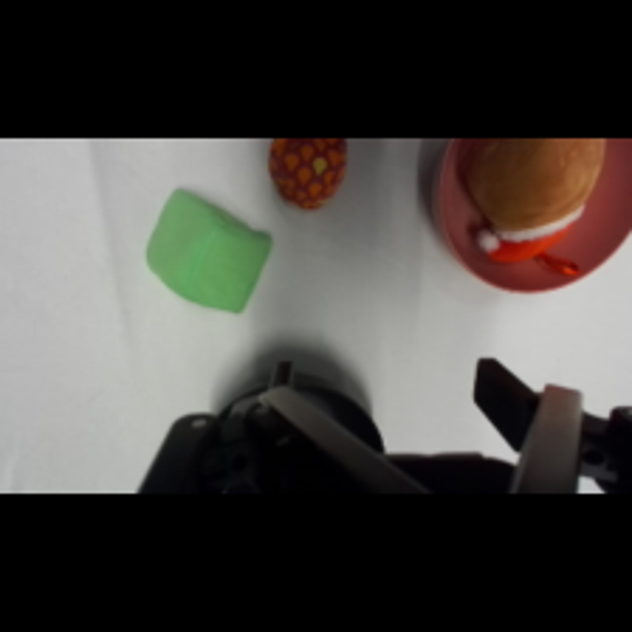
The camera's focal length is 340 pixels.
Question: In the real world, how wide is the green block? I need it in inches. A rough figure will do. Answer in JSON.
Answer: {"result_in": 4}

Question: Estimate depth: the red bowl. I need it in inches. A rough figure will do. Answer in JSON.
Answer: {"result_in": 13}

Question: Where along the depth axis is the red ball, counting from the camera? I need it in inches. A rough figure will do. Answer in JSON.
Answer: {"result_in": 10}

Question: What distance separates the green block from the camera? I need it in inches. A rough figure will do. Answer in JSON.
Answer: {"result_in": 11}

